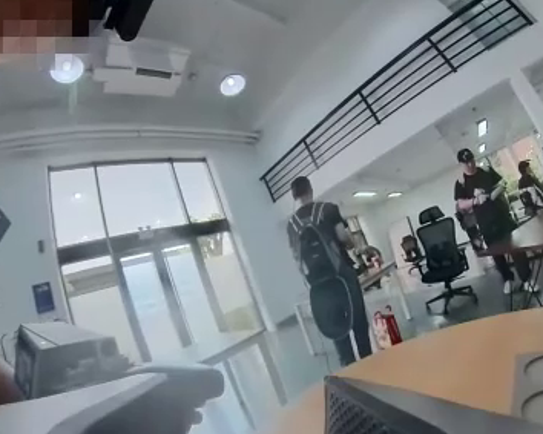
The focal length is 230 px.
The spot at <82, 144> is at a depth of 5.3 m.
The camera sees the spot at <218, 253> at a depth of 6.9 m.
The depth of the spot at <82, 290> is 4.2 m.
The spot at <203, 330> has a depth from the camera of 5.6 m.
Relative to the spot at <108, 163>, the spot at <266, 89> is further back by 2.3 m.
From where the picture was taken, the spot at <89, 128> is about 5.1 m away.
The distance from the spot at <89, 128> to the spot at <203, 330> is 6.4 m.
